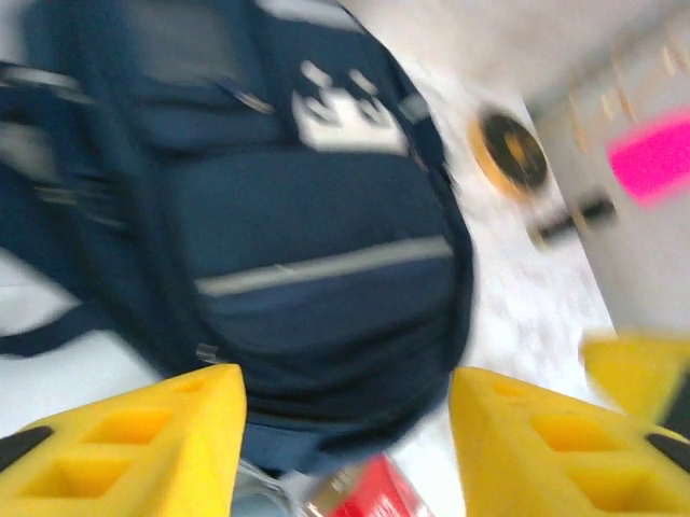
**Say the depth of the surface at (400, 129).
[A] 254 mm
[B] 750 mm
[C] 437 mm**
[C] 437 mm

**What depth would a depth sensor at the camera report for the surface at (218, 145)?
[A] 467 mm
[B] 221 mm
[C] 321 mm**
[C] 321 mm

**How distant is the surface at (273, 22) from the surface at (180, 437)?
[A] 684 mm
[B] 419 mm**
[B] 419 mm

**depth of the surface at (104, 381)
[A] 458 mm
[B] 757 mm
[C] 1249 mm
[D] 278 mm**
[D] 278 mm

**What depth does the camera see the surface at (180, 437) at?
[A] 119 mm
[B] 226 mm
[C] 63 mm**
[C] 63 mm

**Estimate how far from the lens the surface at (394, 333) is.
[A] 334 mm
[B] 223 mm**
[A] 334 mm

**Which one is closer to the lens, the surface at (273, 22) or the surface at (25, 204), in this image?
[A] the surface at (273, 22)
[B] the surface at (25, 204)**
[B] the surface at (25, 204)

